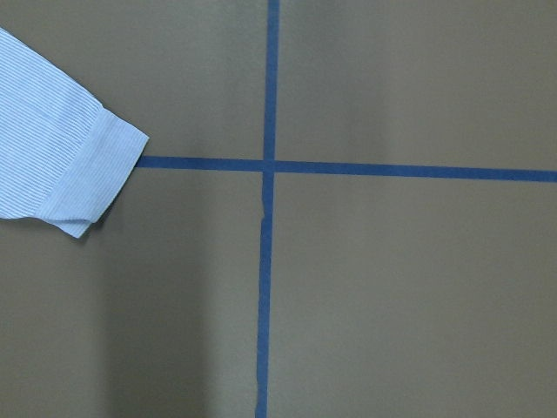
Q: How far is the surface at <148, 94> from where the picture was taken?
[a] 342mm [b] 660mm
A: a
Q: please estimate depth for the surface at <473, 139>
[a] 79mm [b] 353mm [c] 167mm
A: b
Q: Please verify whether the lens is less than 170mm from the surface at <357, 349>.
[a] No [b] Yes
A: a
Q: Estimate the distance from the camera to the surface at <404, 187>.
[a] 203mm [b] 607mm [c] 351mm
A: c
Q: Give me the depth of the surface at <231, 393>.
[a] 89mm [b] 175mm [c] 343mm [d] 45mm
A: c
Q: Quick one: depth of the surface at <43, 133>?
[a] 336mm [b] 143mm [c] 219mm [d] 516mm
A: a
